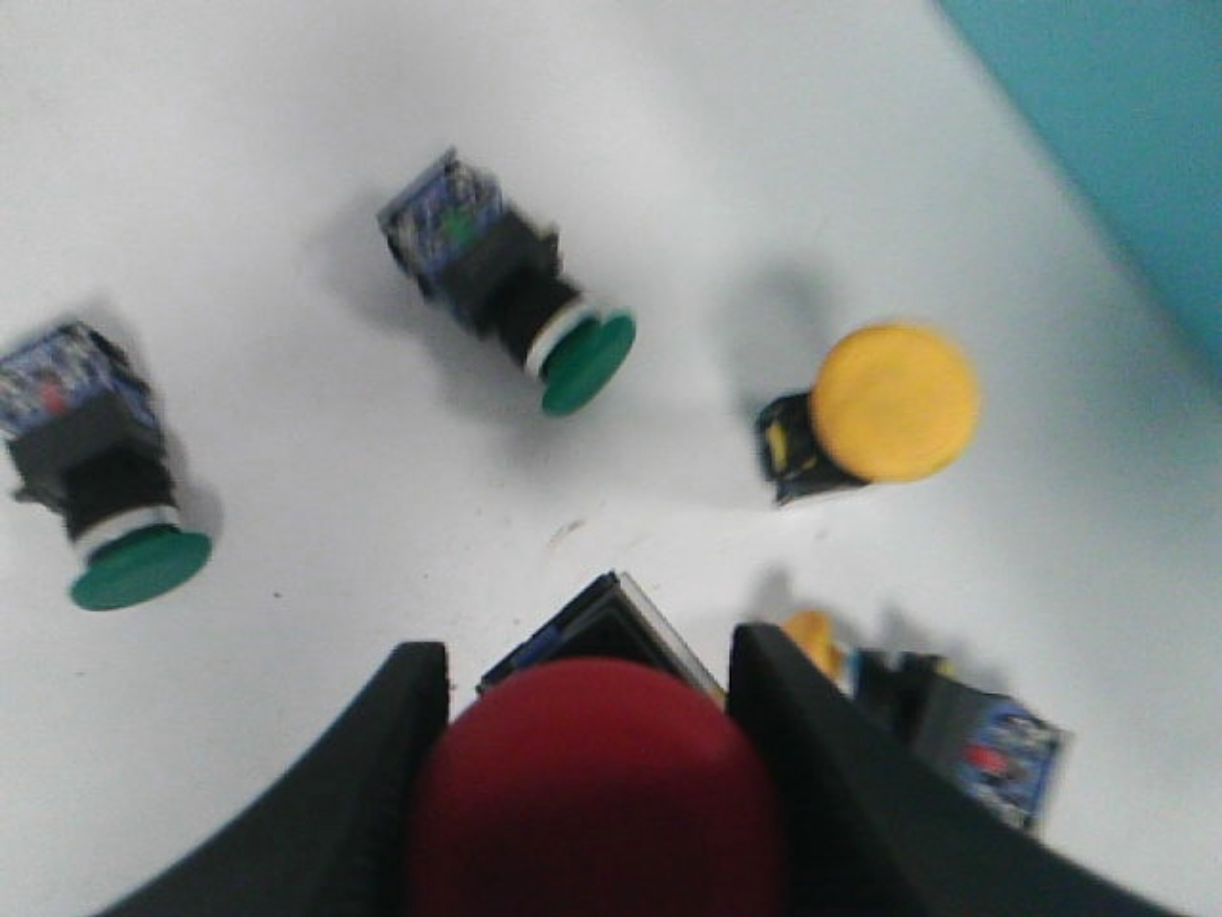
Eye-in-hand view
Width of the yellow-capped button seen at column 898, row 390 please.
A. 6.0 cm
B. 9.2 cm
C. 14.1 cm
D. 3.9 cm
D
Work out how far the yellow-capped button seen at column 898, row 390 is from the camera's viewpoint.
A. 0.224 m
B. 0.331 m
A
